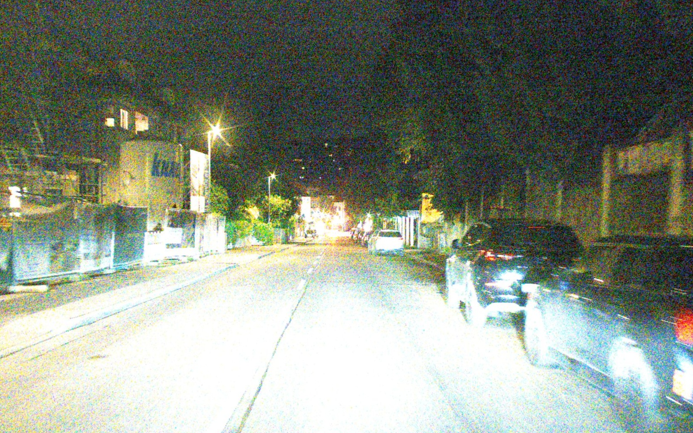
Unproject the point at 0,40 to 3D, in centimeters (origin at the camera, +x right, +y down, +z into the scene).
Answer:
(-1244, -603, 2600)

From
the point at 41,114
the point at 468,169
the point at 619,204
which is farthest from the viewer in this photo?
the point at 468,169

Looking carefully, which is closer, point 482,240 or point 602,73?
point 482,240

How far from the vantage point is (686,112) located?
17573mm

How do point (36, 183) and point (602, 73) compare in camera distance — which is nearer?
point (602, 73)

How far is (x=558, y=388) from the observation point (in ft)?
22.1

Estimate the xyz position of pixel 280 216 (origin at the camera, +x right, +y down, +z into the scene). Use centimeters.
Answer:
(-639, -4, 6936)

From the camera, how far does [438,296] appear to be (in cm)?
1555

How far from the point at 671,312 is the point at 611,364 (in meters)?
0.97

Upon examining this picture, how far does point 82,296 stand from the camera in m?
14.5

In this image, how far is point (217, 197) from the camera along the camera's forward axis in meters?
41.9

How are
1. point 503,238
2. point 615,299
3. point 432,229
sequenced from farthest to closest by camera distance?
1. point 432,229
2. point 503,238
3. point 615,299

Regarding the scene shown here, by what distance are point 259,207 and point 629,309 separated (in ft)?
218

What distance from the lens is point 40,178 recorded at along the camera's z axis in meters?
29.4

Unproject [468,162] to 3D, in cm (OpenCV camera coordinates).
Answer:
(495, -209, 2889)

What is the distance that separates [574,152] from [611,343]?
52.6ft

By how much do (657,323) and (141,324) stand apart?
27.3 feet

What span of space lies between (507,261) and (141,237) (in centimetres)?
1685

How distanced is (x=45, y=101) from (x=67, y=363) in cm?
2207

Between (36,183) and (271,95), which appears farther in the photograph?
(271,95)

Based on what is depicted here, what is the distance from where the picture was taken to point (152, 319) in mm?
12074

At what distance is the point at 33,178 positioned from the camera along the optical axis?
2869cm

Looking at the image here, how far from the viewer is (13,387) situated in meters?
6.93
